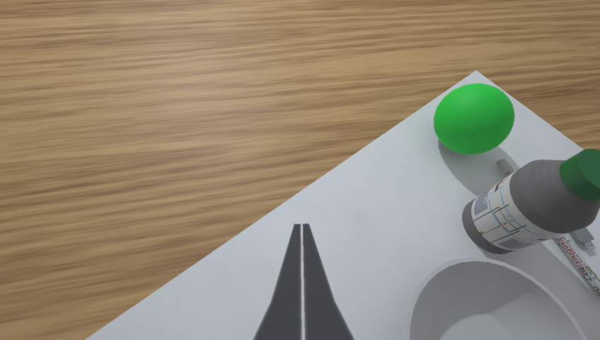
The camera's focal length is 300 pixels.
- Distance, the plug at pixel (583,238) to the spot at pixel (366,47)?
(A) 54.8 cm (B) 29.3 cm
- B
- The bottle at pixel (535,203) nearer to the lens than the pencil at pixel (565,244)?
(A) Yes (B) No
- A
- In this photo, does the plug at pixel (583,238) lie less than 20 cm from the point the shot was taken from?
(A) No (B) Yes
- A
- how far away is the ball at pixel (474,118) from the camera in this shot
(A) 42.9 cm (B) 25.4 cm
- B
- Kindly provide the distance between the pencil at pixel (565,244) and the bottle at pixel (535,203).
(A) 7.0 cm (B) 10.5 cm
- B
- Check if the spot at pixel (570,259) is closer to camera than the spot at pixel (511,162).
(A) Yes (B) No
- A
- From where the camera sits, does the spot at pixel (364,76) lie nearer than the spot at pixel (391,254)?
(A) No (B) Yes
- A
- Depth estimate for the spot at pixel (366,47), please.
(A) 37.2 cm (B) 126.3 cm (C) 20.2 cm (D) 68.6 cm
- A
